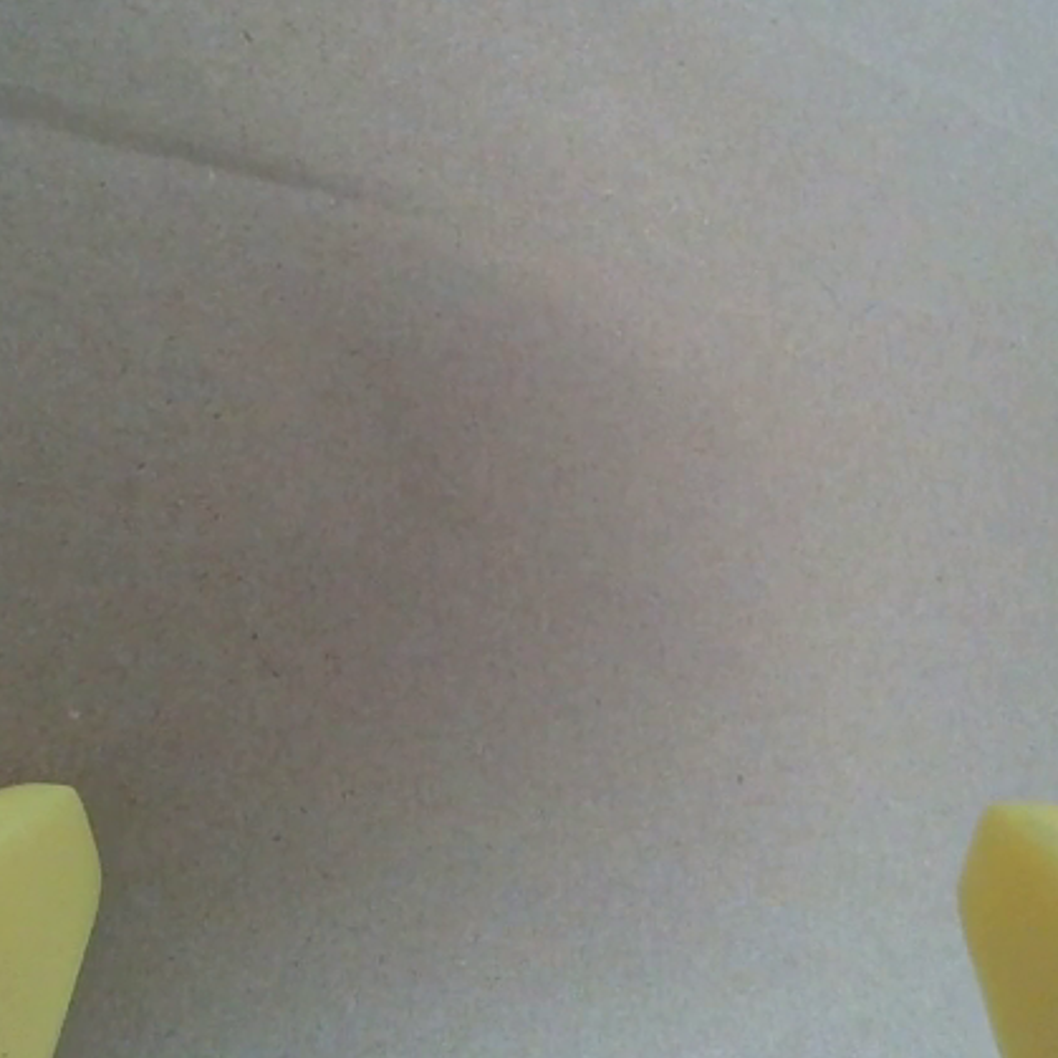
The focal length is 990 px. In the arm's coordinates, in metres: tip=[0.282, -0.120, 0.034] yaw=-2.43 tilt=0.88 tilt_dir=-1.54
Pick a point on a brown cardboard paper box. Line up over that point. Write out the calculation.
Brown cardboard paper box: pixel (503, 430)
Where the gripper would land: (369, 806)
Offset right in the image ≈ 0.020 m
Offset up in the image ≈ 0.050 m
Image right, in the arm's axes = (cos(yaw), sin(yaw)) = (cos(-2.43), sin(-2.43)) = (-0.757, -0.653)
Image up, in the arm's axes = (-sin(yaw), cos(yaw)) = (0.653, -0.757)
Move = offset right × image right + offset up × image up = 0.020 × (-0.757, -0.653) + 0.050 × (0.653, -0.757) = (0.018, -0.051) m
New position = tip + move = (0.282, -0.120) + (0.018, -0.051) = (0.300, -0.171) m
Distance to move = √(0.018² + (-0.051)²) = 0.054 m
Already lined up (within 0.02 m)? 0.054 ≥ 0.02, so no
